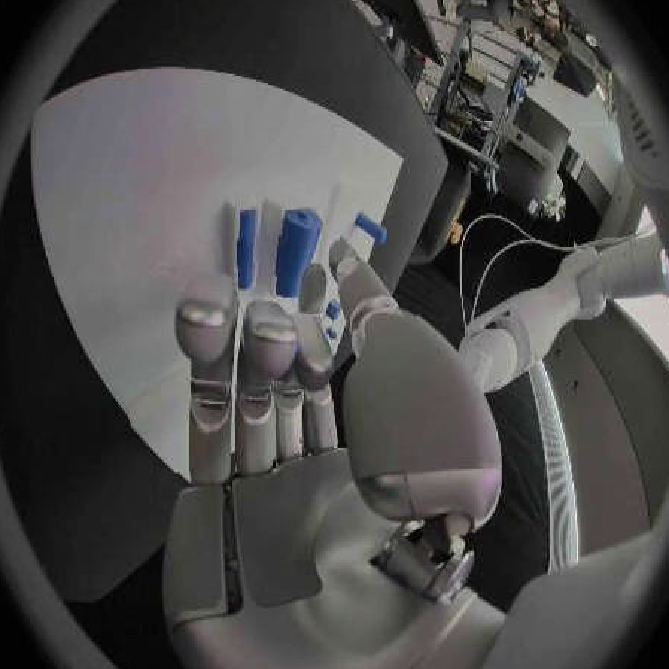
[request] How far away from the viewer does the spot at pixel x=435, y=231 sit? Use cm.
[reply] That's 120.2 cm.
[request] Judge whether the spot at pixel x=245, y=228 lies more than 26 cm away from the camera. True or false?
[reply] False
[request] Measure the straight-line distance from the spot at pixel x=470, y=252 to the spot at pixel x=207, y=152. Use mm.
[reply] Looks like 3043 mm.
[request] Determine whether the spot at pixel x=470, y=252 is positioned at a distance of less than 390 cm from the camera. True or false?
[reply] True
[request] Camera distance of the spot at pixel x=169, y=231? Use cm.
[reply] Roughly 8.9 cm.
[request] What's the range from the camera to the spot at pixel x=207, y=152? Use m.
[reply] Estimated at 0.083 m.
